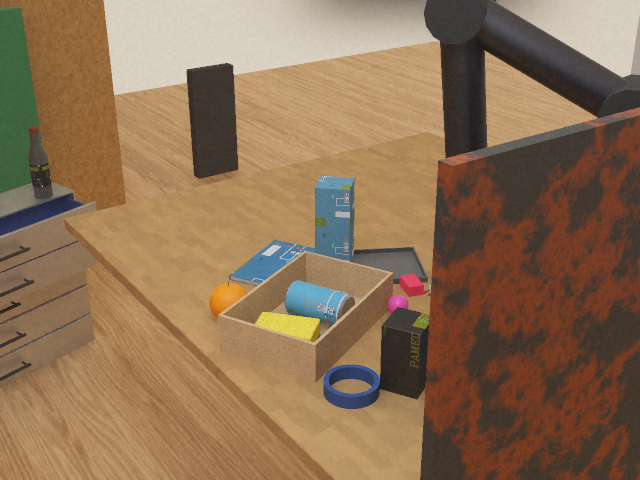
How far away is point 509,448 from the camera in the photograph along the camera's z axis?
1.072 metres

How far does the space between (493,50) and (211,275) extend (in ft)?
2.537

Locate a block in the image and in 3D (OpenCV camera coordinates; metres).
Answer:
(411,285), at (0.184, 0.092, 1.711)

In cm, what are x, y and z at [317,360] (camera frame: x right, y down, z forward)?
(-0.4, 20.3, 143.2)

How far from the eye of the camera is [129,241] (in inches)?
77.09

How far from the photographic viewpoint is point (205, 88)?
14.156ft

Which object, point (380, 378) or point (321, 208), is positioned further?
point (321, 208)

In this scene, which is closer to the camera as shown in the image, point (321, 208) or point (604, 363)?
point (604, 363)

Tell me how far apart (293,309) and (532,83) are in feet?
16.456

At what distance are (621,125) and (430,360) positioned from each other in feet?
1.132

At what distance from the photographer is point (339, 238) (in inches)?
68.01

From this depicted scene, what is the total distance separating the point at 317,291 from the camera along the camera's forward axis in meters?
1.596

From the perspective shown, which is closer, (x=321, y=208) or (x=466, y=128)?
(x=466, y=128)

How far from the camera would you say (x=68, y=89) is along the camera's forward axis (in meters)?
3.673

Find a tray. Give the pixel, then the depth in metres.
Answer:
(392, 261), 1.851 metres

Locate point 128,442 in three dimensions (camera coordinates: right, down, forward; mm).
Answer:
(-569, 601, 2524)

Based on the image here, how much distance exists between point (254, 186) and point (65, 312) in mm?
1014

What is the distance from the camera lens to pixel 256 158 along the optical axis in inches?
187.72

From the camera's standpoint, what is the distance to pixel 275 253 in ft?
6.148
